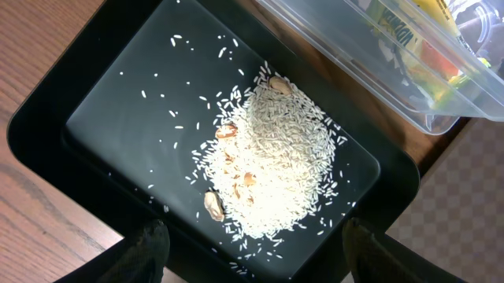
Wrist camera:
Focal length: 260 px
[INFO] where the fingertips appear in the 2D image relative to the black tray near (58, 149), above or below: Below.
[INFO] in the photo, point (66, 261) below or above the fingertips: Below.
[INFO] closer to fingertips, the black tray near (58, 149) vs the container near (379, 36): The container.
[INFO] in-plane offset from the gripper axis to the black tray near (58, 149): 163 mm to the left and 27 mm down.
